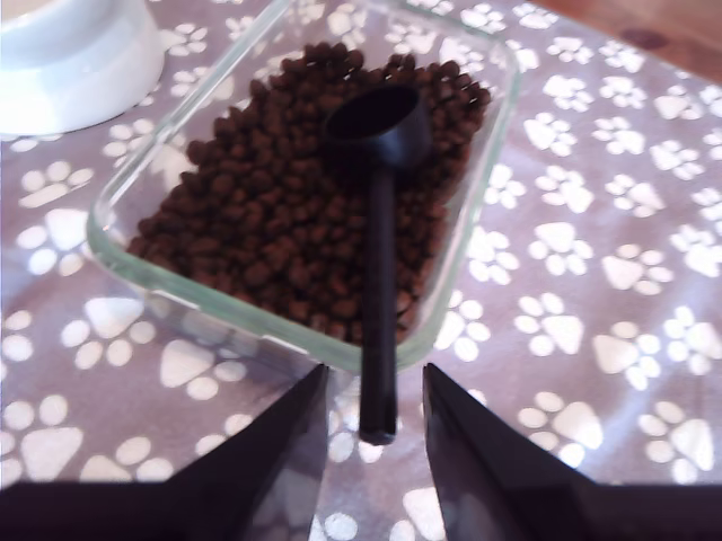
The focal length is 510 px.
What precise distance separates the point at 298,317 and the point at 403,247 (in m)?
0.05

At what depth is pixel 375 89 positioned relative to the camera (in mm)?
225

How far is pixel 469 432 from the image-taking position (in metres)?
0.09

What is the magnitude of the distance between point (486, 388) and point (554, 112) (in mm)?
194

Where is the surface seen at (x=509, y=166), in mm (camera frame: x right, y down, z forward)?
(79, -60, 288)

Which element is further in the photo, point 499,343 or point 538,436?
point 499,343

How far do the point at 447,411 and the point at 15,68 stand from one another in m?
0.24

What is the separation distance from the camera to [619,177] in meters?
0.30

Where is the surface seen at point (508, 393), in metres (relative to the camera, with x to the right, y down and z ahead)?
(0.059, 0.051, 0.215)

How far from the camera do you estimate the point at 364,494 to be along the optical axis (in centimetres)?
18.5

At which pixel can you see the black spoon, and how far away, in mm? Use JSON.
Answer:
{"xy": [381, 170], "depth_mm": 200}

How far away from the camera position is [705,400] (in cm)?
22.7

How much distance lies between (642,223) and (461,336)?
13.2cm

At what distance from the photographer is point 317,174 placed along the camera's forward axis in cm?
21.4

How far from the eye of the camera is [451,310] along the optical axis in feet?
0.76

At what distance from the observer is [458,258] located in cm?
17.4

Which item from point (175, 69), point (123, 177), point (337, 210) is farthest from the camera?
point (175, 69)

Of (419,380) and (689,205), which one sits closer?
(419,380)
